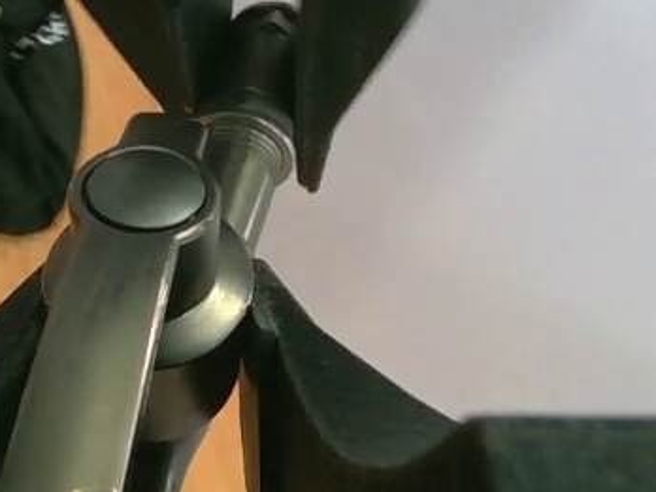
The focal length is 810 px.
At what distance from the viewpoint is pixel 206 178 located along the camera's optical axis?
0.113 m

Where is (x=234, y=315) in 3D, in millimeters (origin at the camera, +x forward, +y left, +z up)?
(116, 14, -10)

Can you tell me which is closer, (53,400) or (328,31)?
(53,400)

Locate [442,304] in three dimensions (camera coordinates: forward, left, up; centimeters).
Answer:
(77.3, -10.0, -5.1)

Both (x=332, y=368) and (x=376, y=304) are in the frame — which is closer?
(x=332, y=368)

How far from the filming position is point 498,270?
76.0 centimetres

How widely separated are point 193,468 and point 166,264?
56.9cm

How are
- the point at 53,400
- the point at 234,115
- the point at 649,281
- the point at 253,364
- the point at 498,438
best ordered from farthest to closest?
1. the point at 649,281
2. the point at 234,115
3. the point at 253,364
4. the point at 53,400
5. the point at 498,438

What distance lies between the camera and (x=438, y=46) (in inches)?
29.70

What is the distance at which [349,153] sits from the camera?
781 mm

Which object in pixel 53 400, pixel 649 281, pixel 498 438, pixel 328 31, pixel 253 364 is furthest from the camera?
pixel 649 281

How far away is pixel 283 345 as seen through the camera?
102mm

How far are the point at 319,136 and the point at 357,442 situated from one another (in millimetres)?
120

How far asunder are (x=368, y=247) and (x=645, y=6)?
1.026 feet

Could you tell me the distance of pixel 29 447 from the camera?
0.272 feet

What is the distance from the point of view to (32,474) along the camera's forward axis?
8.1 cm

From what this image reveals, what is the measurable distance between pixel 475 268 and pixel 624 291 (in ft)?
0.395

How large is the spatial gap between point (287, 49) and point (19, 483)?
0.137 meters

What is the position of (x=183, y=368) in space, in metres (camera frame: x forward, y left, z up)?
(0.111, 0.020, -0.017)

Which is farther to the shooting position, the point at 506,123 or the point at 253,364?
the point at 506,123

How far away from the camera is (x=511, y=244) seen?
2.475 feet

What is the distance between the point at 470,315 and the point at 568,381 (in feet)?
0.315

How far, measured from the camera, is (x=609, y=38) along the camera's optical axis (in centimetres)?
72.1
